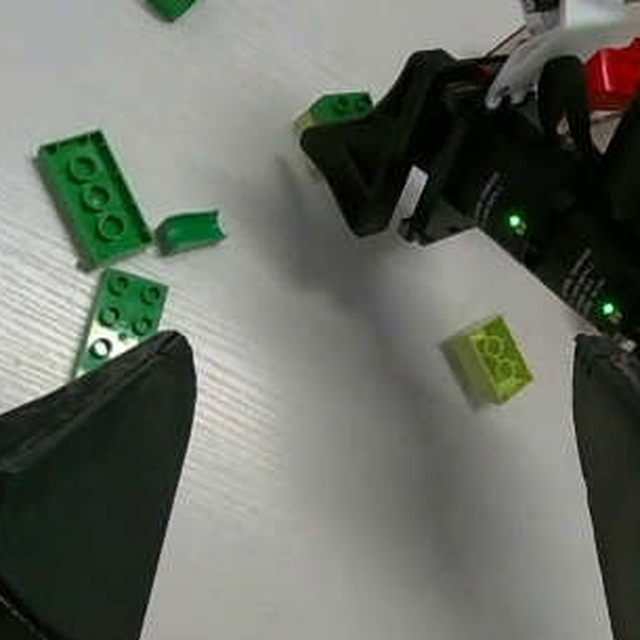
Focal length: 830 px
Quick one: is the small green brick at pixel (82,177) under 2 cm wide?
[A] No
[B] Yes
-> A
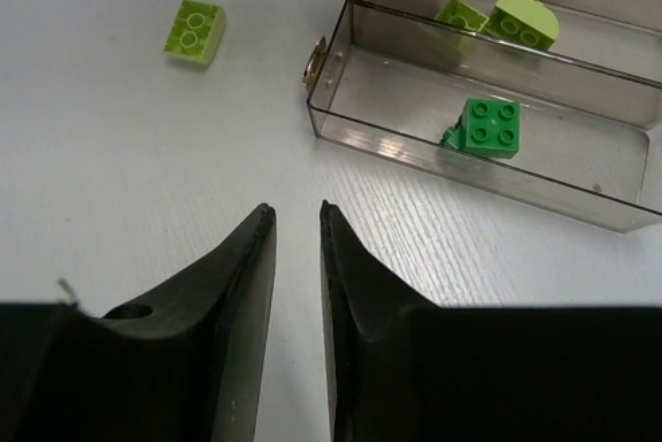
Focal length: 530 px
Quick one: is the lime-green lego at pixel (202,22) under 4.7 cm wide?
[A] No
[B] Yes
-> B
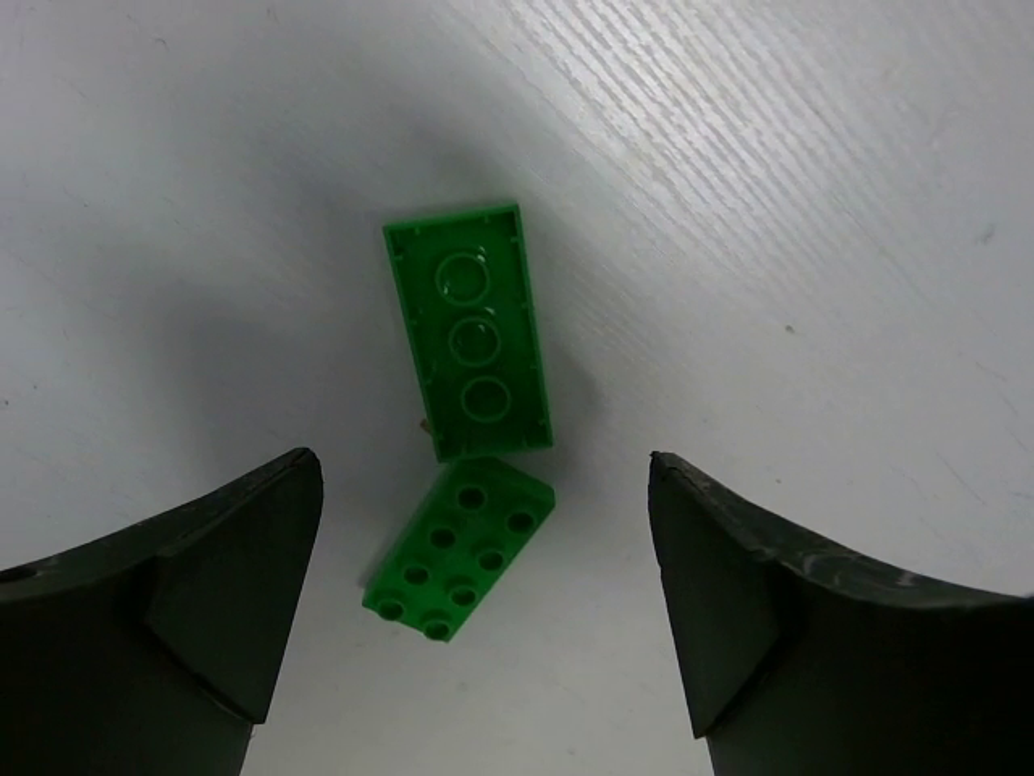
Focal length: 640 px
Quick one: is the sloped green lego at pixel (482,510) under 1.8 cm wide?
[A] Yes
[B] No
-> B
